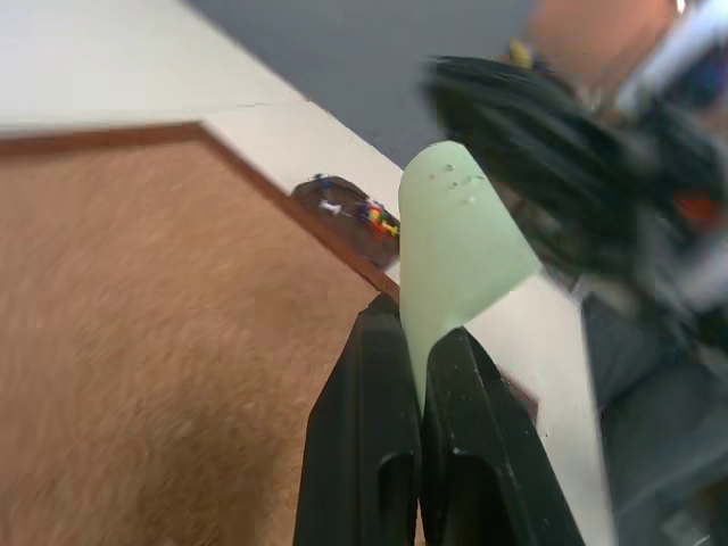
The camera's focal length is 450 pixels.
Input: How far is it from point column 595, row 440 over to the tray at column 347, row 207 in cm?
Output: around 25.4 cm
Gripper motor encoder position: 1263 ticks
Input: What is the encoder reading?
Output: The gripper motor encoder reads 1263 ticks.
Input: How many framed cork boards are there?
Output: One
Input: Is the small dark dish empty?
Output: No, it has small colorful items in it.
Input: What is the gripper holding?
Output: A pale green, paper-like piece
